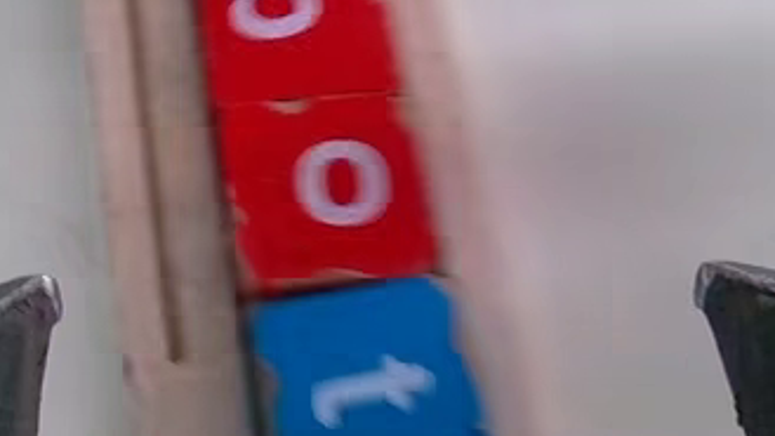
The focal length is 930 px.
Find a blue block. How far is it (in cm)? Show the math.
Position in the image: (366, 382)
Edges: (265, 416), (473, 377)
Apparent span = sqrt((473 - 265)^2 + (416 - 377)^2) = 212 px
Real span ≈ 3.2 cm
Distance = focal length * real span / apparent span = 930 * 3.2 / 212 = 14.0 cm
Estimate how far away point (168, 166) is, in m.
0.157
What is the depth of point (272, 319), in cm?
14.1
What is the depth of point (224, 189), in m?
0.152
